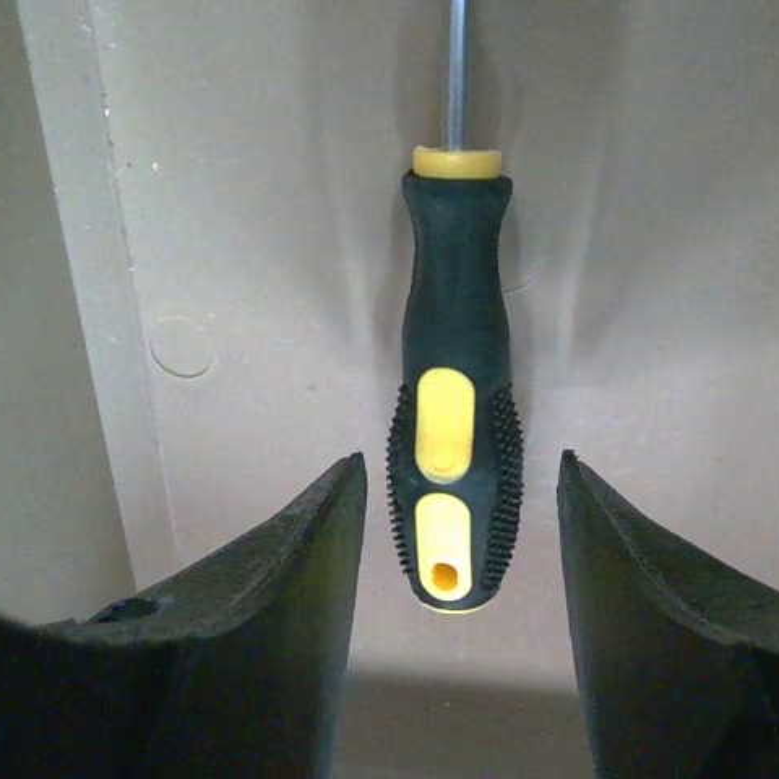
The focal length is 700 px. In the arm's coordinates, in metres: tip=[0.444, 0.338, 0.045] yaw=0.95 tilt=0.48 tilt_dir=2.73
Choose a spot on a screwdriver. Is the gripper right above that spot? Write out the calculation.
Screwdriver: at (455, 447)
Where the gripper would land: (460, 469)
Error right in the image ≈ 0.000 m
Error up in the image ≈ 0.011 m
Image right, in the arm's axes = (cos(yaw), sin(yaw)) = (cos(0.95), sin(0.95)) = (0.582, 0.813)
Image up, in the arm's axes = (-sin(yaw), cos(yaw)) = (-0.813, 0.582)
Move = error right · image right + error up · image up = 0.000 · (0.582, 0.813) + 0.011 · (-0.813, 0.582) = (-0.009, 0.006) m
Target = tip + move = (0.444, 0.338) + (-0.009, 0.006) = (0.435, 0.344) m
Length of the move = √((-0.009)² + 0.006²) = 0.011 m
Lined up (within 0.02 m)? 0.011 < 0.02, so yes
